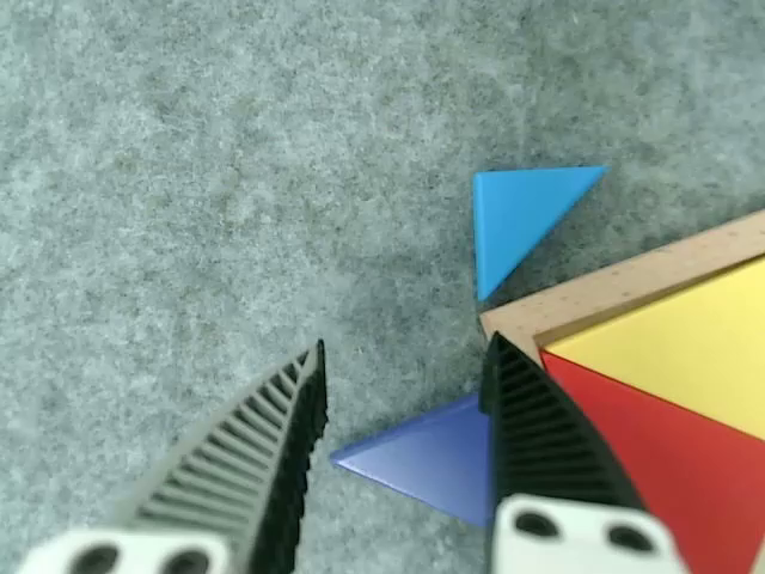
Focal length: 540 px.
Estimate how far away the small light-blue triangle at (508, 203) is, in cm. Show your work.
Real span ≈ 2.4 cm
Edges: (476, 174), (544, 236)
Span in the image = √((544 − 476)² + (236 − 174)²) = 92 px
Depth = focal length × real span / span in the image = 540 × 2.4 / 92 = 14.1 cm
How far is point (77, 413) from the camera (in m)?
0.164
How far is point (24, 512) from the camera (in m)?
0.165
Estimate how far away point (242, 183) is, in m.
0.164
